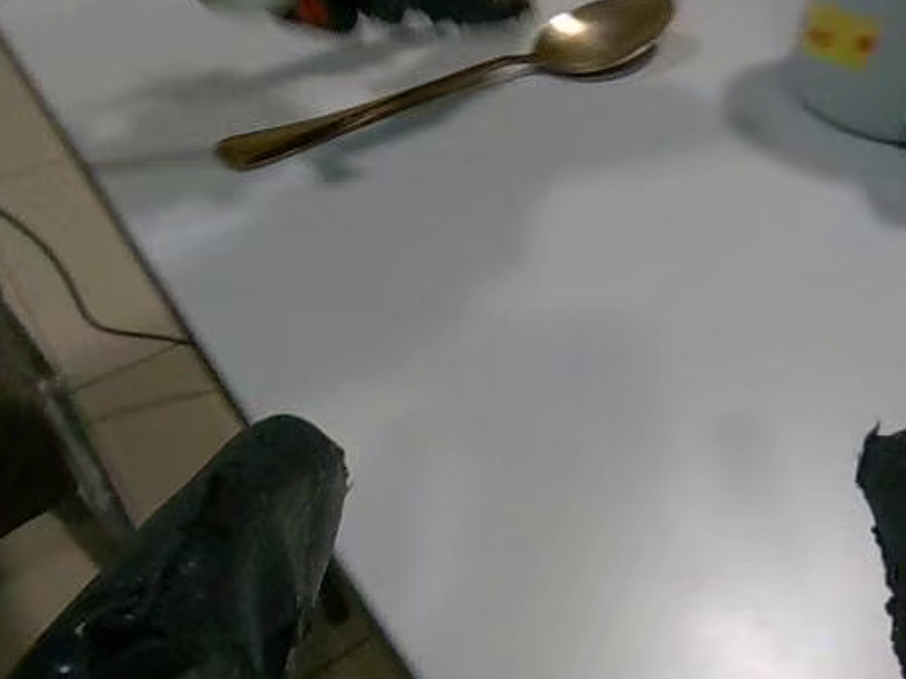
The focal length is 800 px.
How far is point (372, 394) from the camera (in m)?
0.21
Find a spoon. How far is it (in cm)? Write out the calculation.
Pixel: (600, 36)
Endpoints: (224, 163), (674, 13)
Span in the image = √((674 − 224)² + (163 − 13)²) = 474 px
Actual span ≈ 17.9 cm
Distance from the camera = focal length × actual span / span in the image = 800 × 17.9 / 474 = 30.2 cm
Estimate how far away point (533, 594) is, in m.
0.17
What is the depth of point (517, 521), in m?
0.19
